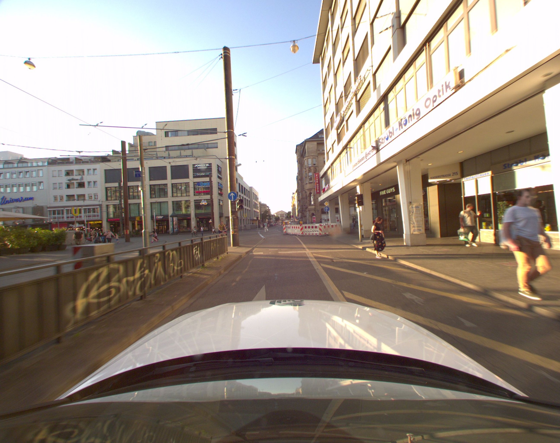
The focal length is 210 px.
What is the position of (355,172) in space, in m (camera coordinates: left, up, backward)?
(-4.79, 3.17, -14.12)

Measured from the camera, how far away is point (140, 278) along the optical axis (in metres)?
3.93

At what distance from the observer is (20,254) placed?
1449 cm

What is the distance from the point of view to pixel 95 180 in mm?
52473

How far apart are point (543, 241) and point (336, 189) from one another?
53.7 feet

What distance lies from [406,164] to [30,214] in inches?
3210

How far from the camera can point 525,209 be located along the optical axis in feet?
12.6

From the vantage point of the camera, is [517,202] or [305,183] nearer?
[517,202]

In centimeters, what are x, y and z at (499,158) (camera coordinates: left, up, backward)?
(-933, 262, -907)

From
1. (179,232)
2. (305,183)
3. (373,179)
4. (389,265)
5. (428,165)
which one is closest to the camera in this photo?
(389,265)

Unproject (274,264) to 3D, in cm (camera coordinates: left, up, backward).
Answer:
(34, -156, -754)

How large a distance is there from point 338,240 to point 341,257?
7.24 m

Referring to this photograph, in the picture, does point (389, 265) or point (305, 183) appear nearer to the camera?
point (389, 265)

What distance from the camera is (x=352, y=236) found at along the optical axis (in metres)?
17.8

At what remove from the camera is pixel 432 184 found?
13173 mm

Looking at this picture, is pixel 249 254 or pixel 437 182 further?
pixel 437 182

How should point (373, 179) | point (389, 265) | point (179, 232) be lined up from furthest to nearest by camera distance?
1. point (179, 232)
2. point (373, 179)
3. point (389, 265)

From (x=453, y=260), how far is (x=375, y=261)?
2280 mm

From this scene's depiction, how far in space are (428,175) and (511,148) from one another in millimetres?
3505

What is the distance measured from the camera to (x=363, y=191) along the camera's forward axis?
16.0m

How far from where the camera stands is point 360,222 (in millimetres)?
16018

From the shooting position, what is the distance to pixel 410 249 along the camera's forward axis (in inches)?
357

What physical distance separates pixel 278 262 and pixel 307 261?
1064mm
